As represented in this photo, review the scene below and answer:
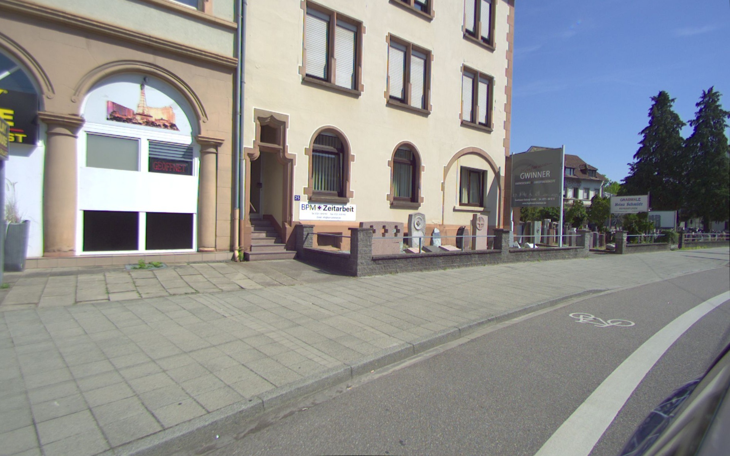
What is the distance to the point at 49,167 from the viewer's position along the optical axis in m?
7.61

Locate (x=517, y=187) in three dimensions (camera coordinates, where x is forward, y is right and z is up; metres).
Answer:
(15.50, 6.47, 1.42)

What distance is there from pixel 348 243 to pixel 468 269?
330 centimetres

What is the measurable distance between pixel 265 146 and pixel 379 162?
4459 millimetres

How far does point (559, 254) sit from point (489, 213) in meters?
3.41

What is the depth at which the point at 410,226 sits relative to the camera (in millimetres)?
11621

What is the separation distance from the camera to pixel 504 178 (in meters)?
16.4

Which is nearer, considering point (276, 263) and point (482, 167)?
point (276, 263)

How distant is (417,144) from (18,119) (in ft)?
34.8

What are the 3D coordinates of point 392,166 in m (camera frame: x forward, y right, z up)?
(13.63, 1.17, 1.99)

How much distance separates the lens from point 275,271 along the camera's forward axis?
331 inches

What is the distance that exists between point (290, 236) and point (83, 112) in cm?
521

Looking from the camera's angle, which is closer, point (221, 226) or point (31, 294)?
point (31, 294)

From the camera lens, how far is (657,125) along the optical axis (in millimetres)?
43943

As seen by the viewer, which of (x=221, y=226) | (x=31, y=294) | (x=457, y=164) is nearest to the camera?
(x=31, y=294)

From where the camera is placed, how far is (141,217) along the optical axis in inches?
338

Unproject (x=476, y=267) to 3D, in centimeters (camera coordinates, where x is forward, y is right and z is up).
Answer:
(1051, 324, -118)

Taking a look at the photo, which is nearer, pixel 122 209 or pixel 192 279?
pixel 192 279

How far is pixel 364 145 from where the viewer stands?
475 inches

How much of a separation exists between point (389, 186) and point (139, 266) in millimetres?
8301

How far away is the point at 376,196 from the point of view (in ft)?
40.8

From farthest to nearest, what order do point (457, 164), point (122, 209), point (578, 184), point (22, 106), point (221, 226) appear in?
point (578, 184) → point (457, 164) → point (221, 226) → point (122, 209) → point (22, 106)

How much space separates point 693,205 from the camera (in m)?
38.7
